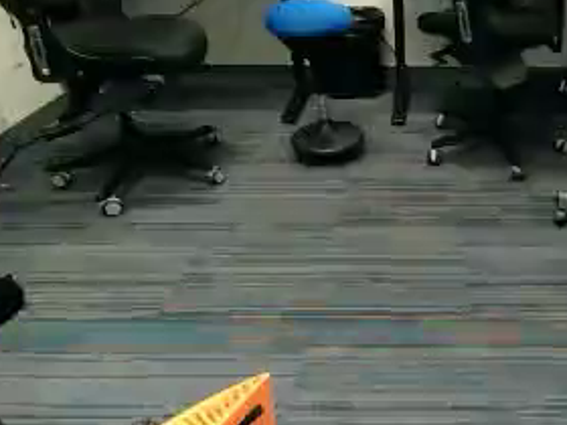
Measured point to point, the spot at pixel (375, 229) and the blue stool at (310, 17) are 31.5 in apart.
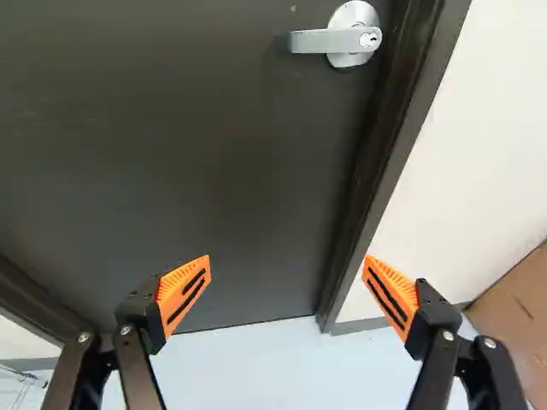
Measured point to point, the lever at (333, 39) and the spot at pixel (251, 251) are 20.5 in apart.
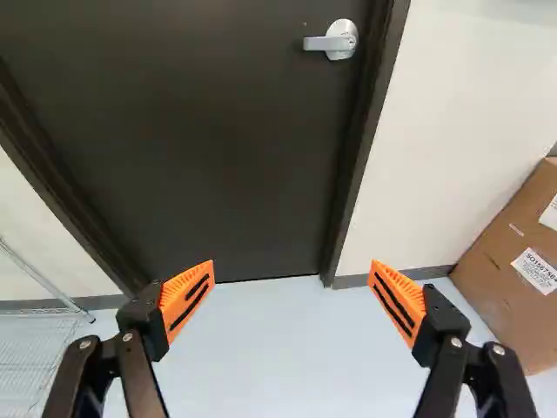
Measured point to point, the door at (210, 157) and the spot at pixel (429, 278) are 48.3 in apart.
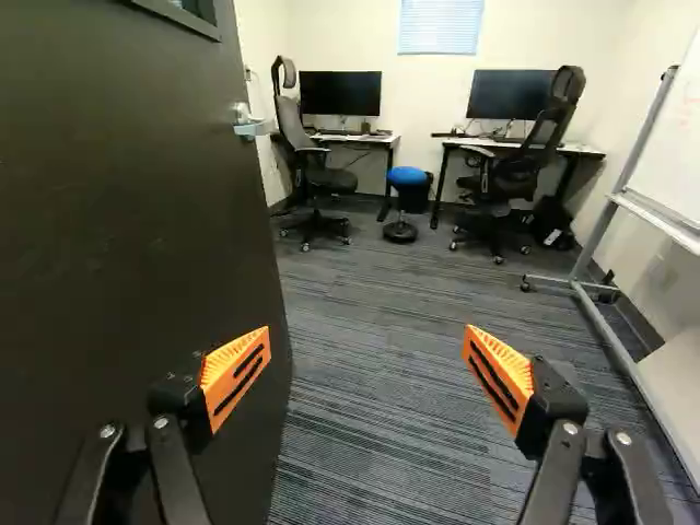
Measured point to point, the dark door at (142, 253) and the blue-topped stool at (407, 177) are 76.0 in apart.
